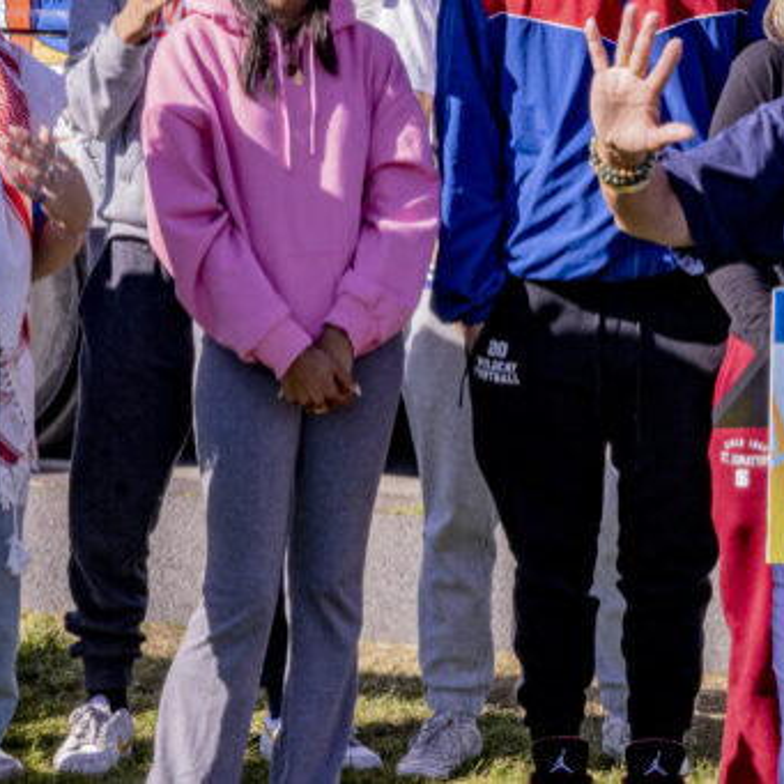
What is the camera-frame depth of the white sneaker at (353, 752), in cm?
513.3
